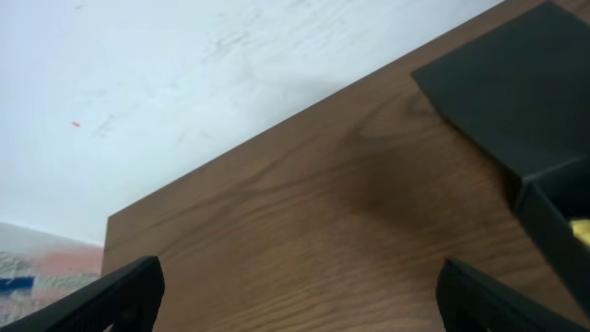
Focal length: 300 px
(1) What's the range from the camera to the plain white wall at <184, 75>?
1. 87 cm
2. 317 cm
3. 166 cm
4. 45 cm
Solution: 4.
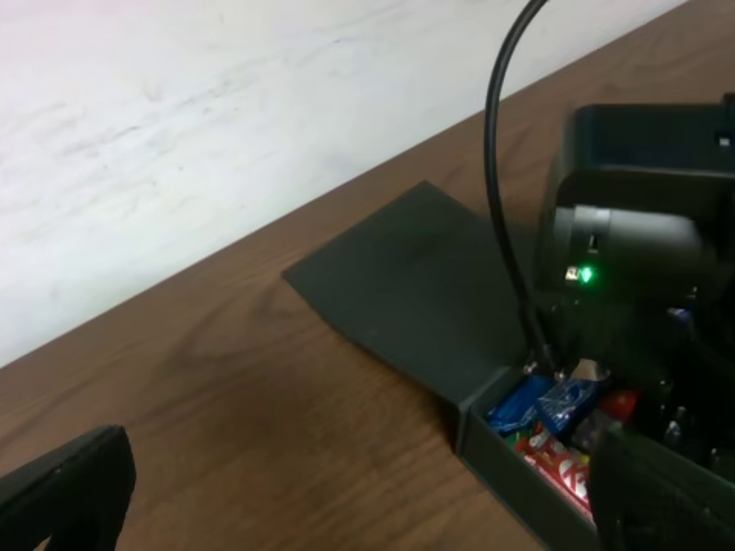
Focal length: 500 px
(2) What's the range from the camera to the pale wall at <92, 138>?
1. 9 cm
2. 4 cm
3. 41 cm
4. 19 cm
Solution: 3.
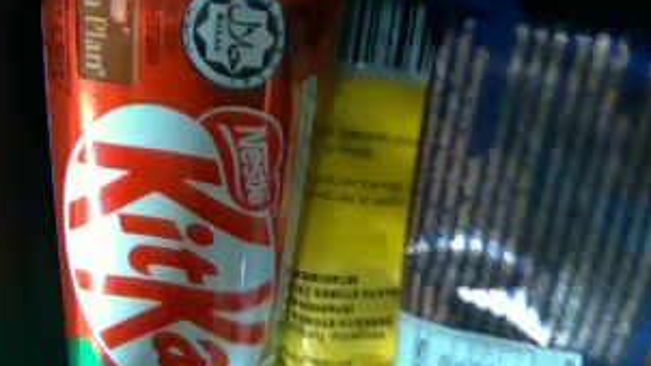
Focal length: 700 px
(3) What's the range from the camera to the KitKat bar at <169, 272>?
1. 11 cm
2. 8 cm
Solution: 2.
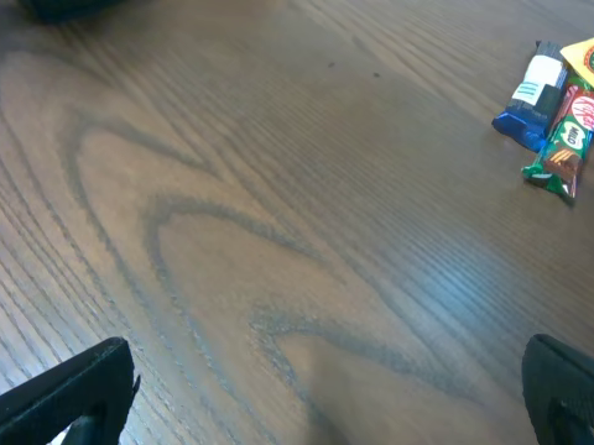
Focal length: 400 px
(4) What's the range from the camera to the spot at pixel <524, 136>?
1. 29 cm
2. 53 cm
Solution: 1.
